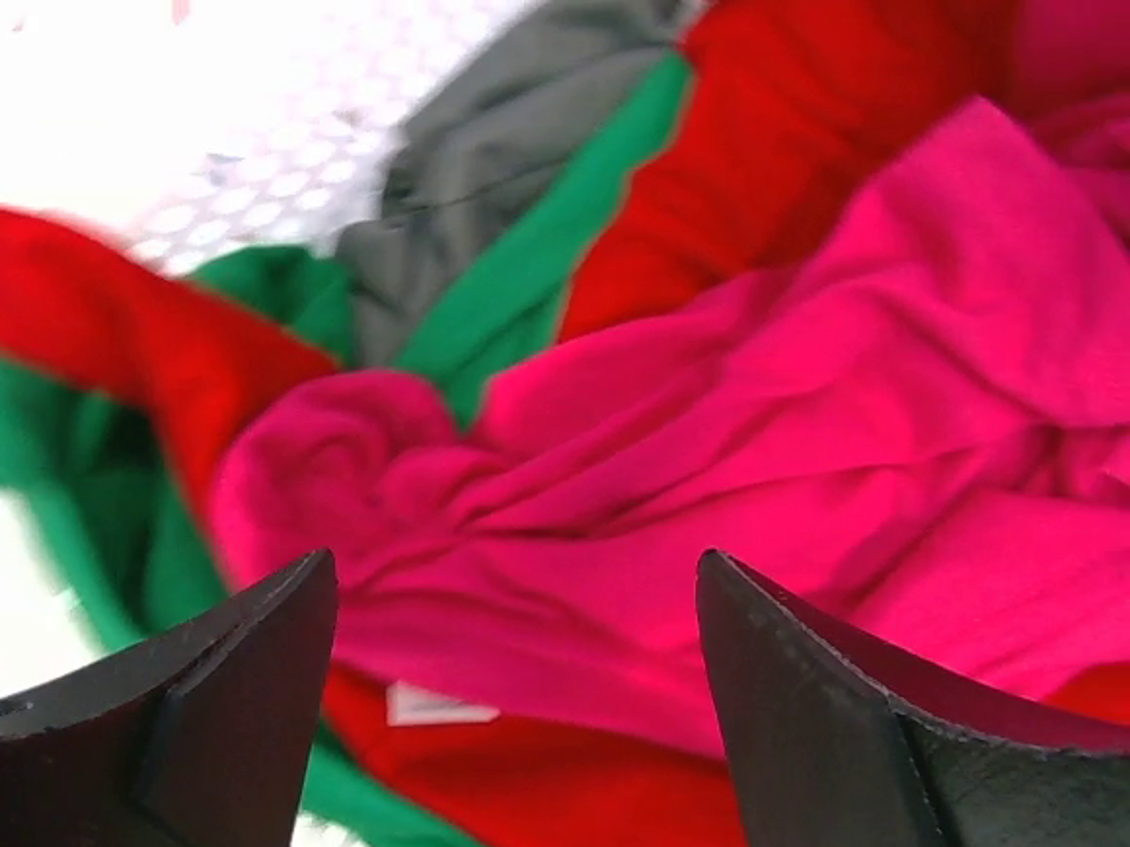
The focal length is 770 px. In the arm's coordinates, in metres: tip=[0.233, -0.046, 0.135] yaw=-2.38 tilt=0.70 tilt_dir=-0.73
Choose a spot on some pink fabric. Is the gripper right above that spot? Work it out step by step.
Pink fabric: at (889, 419)
Going straight down, the gripper lands at: (525, 532)
Error right in the image ≈ 0.086 m
Error up in the image ≈ 0.026 m
Image right, in the arm's axes = (cos(yaw), sin(yaw)) = (cos(-2.38), sin(-2.38)) = (-0.724, -0.690)
Image up, in the arm's axes = (-sin(yaw), cos(yaw)) = (0.690, -0.724)
Move = error right × image right + error up × image up = 0.086 × (-0.724, -0.690) + 0.026 × (0.690, -0.724) = (-0.044, -0.078) m
Target = tip + move = (0.233, -0.046) + (-0.044, -0.078) = (0.189, -0.124) m
Length of the move = √((-0.044)² + (-0.078)²) = 0.090 m
Lined up (within 0.02 m)? 0.090 ≥ 0.02, so no
